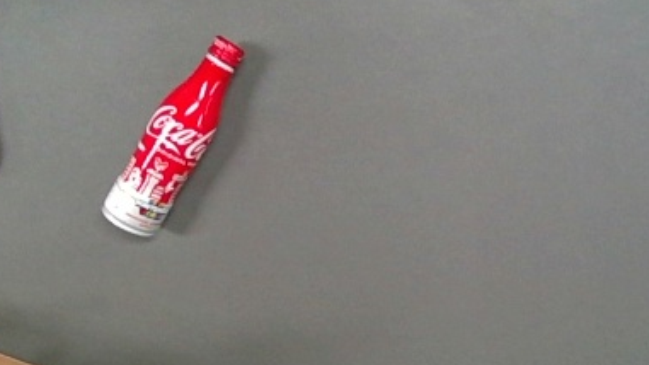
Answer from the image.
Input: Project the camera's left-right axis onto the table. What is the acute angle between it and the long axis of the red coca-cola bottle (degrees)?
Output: 57
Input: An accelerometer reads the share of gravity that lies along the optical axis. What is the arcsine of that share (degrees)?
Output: 82
